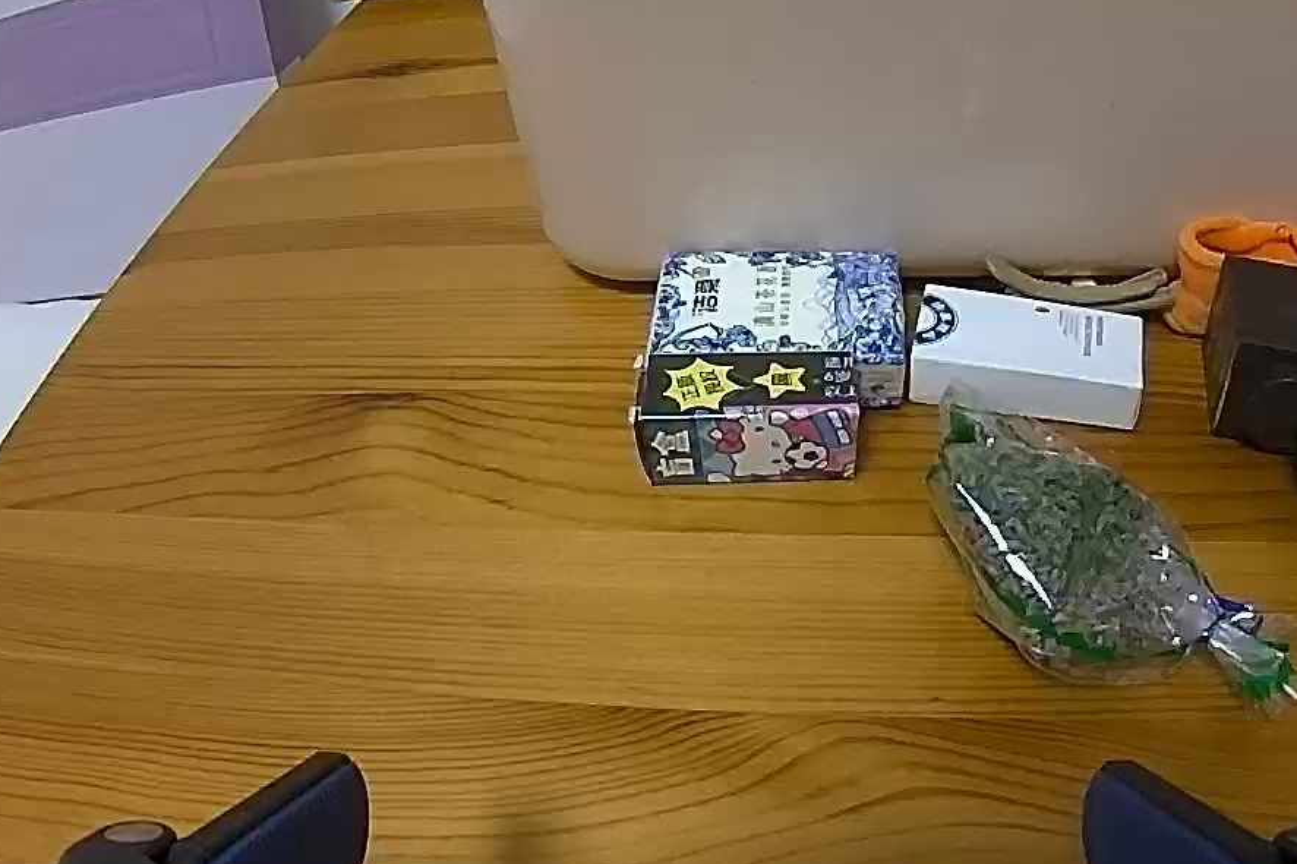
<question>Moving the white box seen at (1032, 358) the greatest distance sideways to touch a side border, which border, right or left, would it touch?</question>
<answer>left</answer>
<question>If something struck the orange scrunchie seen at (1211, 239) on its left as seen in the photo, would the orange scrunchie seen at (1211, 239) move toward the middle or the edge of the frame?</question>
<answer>the edge</answer>
